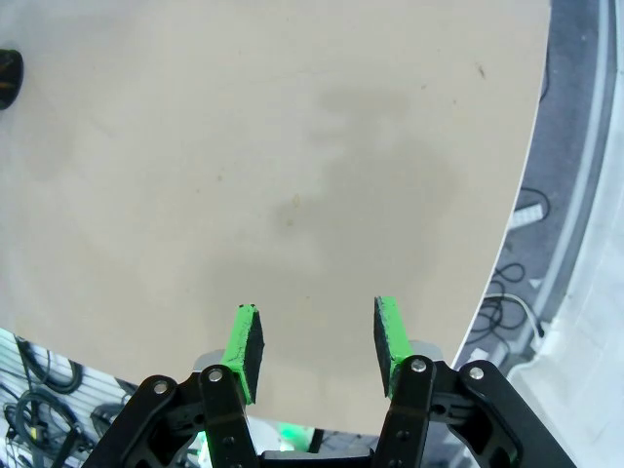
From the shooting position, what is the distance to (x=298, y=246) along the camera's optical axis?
352 millimetres

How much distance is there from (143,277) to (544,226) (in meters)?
1.49

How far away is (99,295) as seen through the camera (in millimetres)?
372

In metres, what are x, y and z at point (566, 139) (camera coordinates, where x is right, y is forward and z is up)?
(1.069, 1.171, 0.428)

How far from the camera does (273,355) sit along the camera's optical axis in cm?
39.0

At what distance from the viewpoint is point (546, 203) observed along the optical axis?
1.25 metres

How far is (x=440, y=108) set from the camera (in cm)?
30.9

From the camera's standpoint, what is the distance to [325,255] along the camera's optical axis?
1.162 feet

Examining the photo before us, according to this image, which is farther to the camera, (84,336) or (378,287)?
(84,336)

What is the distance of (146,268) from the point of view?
1.184 feet

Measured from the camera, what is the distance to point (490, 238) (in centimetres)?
34.9

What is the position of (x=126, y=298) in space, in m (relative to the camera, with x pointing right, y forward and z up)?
(-0.219, 0.373, -0.067)

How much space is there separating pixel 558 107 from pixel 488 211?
126.1 cm

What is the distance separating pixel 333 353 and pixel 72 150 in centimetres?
37.7

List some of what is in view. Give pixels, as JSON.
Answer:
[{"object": "pen holder", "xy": [9, 75]}]

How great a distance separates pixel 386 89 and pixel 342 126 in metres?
0.06

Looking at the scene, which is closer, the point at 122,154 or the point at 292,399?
the point at 122,154

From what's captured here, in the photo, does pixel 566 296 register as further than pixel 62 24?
Yes
